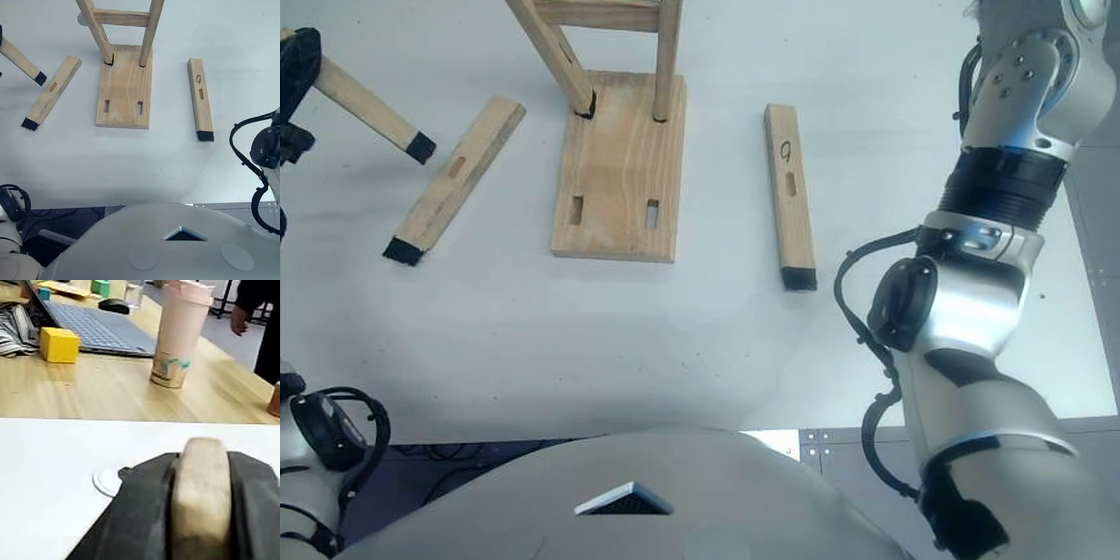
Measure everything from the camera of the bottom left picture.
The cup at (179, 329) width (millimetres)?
67 millimetres wide.
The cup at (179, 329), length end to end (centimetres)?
Around 18.3 centimetres long.
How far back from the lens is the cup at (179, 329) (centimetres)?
Close to 62.4 centimetres.
